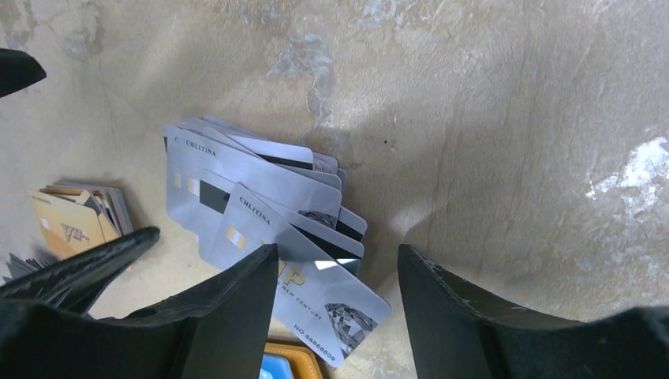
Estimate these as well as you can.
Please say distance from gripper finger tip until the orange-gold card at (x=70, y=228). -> about 21.9 centimeters
